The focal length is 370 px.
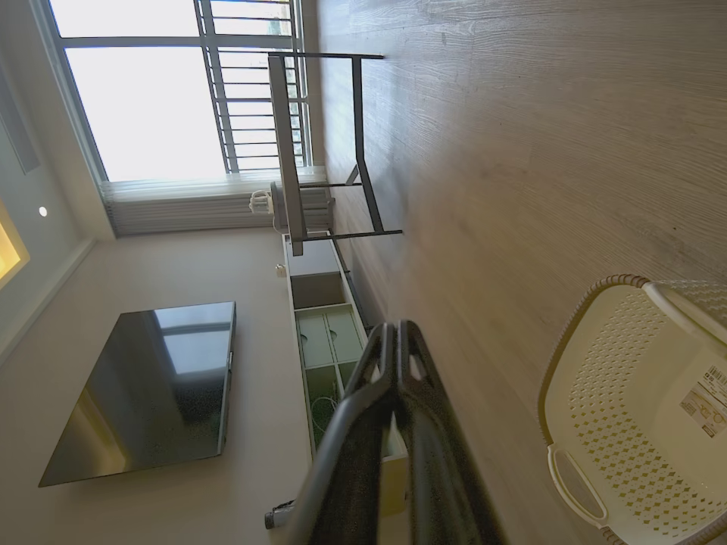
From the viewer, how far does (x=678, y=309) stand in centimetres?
31.4

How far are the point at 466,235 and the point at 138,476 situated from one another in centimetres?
175.2

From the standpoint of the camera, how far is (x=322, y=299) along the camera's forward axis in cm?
246.3

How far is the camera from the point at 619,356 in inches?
16.82

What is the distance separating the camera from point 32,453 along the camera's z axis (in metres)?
1.782

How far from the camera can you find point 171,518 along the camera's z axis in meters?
1.542

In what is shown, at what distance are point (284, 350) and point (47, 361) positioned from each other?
138.4cm

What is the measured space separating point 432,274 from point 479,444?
575 mm

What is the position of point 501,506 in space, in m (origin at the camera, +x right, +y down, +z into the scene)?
(0.366, 0.622, 0.964)

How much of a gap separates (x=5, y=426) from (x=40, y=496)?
1.784ft

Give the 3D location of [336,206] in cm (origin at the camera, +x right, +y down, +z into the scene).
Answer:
(-25.6, -63.1, 360.1)

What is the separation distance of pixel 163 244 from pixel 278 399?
225.5 centimetres

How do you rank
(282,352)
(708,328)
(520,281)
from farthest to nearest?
(282,352), (520,281), (708,328)

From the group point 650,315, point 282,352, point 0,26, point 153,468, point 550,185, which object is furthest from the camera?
point 0,26

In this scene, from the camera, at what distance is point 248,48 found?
135.72 inches

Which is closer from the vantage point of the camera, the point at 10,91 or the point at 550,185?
the point at 550,185

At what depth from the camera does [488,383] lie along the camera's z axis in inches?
39.12

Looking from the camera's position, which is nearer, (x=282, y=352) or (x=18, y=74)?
(x=282, y=352)

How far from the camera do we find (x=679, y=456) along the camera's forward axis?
447 millimetres

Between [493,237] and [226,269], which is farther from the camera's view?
[226,269]

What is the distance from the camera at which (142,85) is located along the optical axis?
11.202 ft

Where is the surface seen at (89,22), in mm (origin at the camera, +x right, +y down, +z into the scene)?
(-2262, -2069, 3135)

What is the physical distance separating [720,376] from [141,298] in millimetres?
3204
